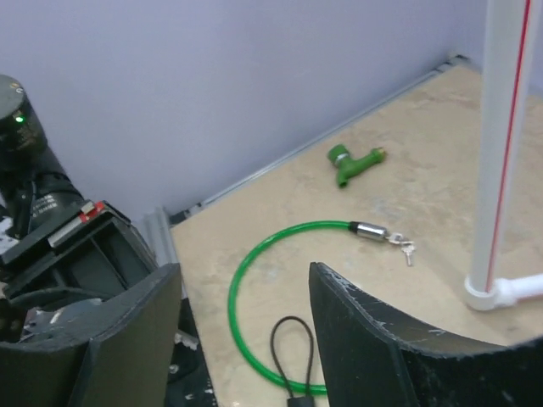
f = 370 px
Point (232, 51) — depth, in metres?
Around 0.673 metres.

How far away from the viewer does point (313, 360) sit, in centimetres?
Around 49.1 centimetres.

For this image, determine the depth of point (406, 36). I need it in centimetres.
It's 79.5 centimetres away.

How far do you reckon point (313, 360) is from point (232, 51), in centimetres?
Around 53.7 centimetres, point to point.

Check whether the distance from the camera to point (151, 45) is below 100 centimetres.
Yes.

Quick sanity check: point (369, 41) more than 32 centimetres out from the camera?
Yes.

